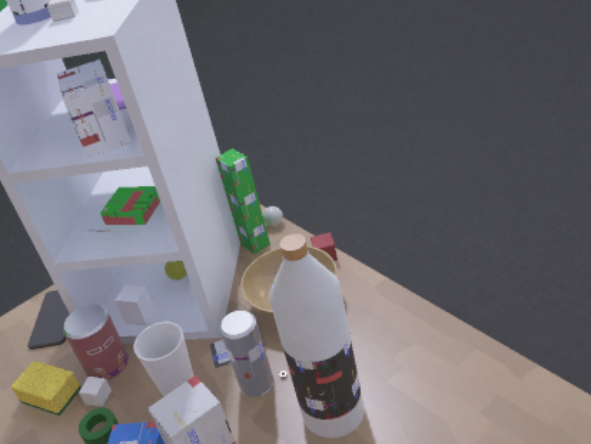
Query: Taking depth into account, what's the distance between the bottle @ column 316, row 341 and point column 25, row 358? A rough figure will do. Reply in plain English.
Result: That's roughly 0.61 m.
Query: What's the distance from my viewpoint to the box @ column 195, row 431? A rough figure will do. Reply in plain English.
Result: Roughly 0.86 m.
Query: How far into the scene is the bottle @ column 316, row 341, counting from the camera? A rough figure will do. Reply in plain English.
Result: It's roughly 0.82 m from the lens.
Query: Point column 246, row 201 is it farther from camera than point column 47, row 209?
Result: Yes.
